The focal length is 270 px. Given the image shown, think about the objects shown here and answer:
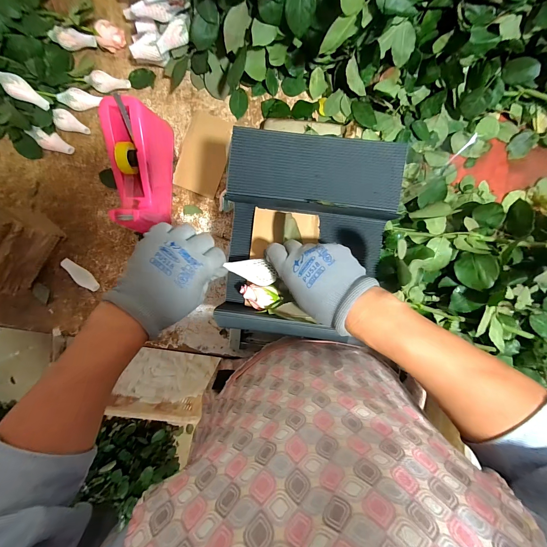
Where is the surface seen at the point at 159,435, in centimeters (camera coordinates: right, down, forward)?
(-51.1, 72.9, 122.4)

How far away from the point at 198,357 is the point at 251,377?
0.83 m

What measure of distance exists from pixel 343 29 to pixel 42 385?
53.7cm

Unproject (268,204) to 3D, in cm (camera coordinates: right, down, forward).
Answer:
(-0.7, -9.2, 36.2)

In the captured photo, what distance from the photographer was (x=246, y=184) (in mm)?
343

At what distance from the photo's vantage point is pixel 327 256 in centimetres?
30.3

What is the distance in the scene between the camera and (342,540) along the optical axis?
13.9 cm

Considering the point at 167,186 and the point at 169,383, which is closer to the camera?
the point at 167,186

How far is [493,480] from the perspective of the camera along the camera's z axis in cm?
21.1

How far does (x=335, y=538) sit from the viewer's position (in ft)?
0.46

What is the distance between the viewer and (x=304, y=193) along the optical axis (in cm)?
35.0

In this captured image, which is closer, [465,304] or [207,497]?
[207,497]

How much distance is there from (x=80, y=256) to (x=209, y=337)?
0.29m

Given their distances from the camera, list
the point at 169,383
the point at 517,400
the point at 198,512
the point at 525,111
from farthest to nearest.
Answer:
the point at 169,383 → the point at 525,111 → the point at 517,400 → the point at 198,512

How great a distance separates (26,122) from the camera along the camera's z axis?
0.46m

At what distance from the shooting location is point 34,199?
1.694 feet

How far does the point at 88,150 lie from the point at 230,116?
10.79 inches

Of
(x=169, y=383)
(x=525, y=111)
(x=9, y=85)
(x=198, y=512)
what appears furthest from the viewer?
(x=169, y=383)

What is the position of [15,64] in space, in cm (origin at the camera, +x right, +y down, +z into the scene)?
(-44.3, -35.8, 45.9)

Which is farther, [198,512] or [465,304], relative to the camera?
[465,304]

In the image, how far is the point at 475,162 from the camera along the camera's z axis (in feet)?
1.61

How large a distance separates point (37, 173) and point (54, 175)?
1.30 inches

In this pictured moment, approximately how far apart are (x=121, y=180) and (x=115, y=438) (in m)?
1.25
